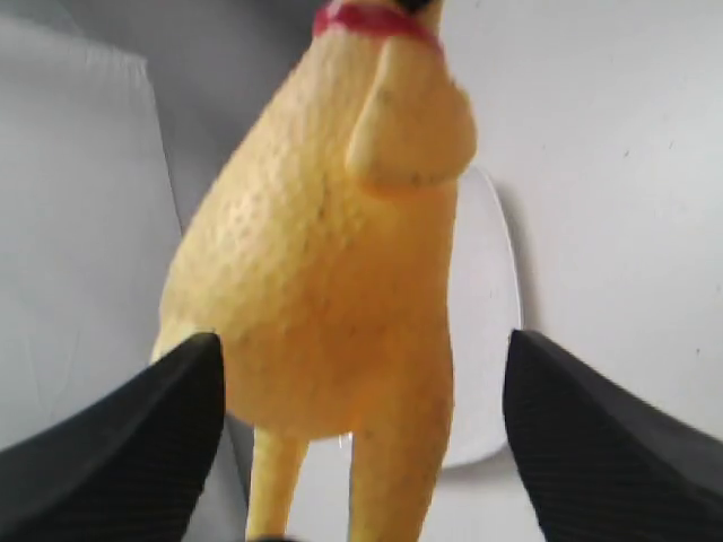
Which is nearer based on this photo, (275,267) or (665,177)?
(275,267)

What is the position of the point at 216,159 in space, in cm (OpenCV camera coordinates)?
(-23.8, -14.4, 92.9)

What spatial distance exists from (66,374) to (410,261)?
2.462 feet

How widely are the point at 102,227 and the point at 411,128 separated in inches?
30.27

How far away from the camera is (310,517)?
0.608 meters

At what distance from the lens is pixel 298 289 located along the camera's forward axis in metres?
0.138

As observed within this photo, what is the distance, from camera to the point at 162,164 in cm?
86.7

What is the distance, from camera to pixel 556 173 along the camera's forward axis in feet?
1.389

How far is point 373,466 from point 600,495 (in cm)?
7.8

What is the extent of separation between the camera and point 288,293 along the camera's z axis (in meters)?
0.138

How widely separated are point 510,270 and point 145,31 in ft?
2.375

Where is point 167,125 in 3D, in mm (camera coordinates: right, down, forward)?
(-303, -190, 884)

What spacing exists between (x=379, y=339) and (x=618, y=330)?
26.9 cm

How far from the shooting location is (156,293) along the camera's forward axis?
2.756ft

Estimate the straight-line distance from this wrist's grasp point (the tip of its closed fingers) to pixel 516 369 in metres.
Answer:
0.032

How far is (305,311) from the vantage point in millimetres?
138

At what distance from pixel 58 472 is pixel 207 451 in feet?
0.155

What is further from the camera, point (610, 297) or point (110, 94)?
point (110, 94)

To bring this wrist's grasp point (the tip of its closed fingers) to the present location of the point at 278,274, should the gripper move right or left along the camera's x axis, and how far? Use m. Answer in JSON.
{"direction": "left", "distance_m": 0.022}

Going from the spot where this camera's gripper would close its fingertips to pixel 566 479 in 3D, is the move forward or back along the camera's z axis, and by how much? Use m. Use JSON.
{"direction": "back", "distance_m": 0.028}

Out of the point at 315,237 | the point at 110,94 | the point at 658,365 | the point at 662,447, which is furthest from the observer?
the point at 110,94

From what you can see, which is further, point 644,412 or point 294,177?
point 294,177

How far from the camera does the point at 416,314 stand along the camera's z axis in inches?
5.73

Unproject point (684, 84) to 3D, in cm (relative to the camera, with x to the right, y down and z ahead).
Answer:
(20.5, -10.2, 35.4)

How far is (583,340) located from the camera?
376 millimetres

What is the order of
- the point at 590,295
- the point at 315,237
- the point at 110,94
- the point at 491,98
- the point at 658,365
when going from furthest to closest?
the point at 110,94 → the point at 491,98 → the point at 590,295 → the point at 658,365 → the point at 315,237

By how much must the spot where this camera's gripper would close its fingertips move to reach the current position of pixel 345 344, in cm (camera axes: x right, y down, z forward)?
(-0.5, -0.7, 2.2)
